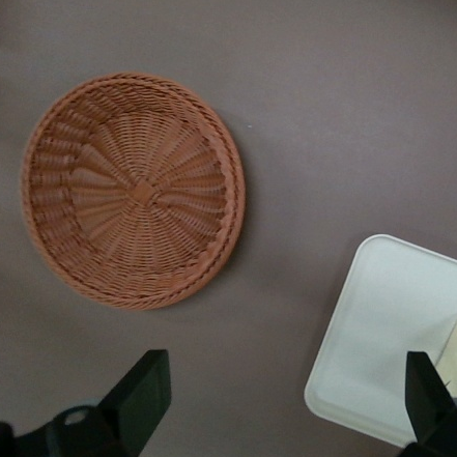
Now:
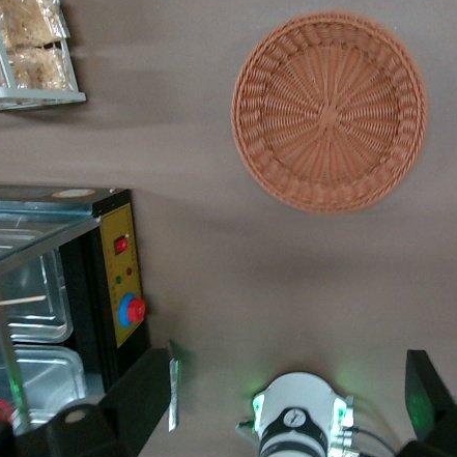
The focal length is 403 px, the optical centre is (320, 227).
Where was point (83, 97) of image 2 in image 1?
out of view
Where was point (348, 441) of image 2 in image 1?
out of view
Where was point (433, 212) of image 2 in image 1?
[233, 345]
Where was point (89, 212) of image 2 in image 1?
out of view
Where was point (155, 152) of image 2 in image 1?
out of view
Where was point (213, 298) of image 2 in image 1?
out of view
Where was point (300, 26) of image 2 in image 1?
[129, 83]
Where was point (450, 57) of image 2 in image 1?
[298, 178]
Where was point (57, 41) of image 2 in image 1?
out of view
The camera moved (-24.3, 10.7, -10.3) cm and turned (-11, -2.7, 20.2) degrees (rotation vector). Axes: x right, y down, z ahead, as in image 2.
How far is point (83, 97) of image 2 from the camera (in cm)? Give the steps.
Same point in image 1: out of view, so can't triangulate
Depth: about 65.0 cm
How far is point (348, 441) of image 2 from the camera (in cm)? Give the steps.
Same point in image 1: out of view, so can't triangulate
Depth: about 83.0 cm
